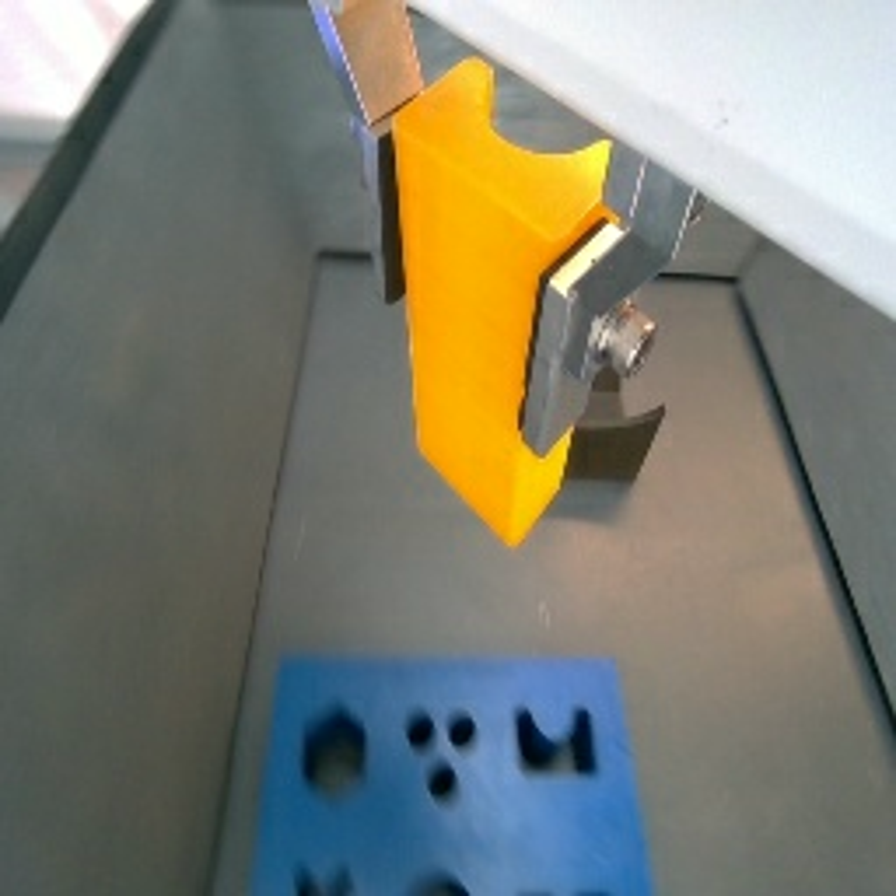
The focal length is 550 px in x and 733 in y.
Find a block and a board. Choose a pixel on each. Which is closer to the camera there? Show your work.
Block: at (624, 442), depth: about 47.4 cm
Board: at (386, 789), depth: about 33.1 cm
Depths: 33.1 < 47.4
Closer to the camera: board
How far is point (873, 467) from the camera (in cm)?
47.9
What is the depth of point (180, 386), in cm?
42.6
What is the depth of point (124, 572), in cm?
35.2
